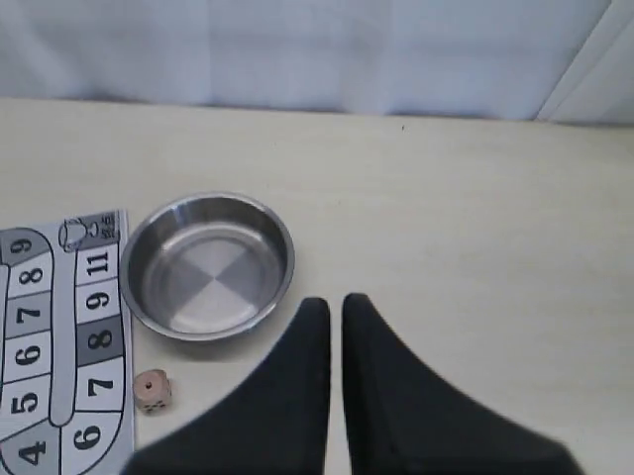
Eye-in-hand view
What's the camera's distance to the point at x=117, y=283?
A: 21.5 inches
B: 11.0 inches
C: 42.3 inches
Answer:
A: 21.5 inches
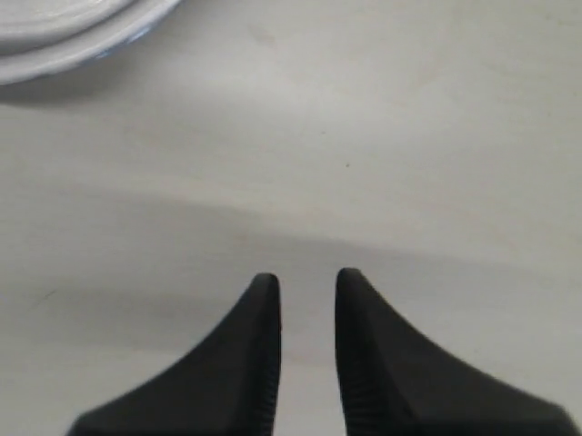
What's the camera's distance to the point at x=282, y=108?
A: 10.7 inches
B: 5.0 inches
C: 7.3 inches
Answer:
C: 7.3 inches
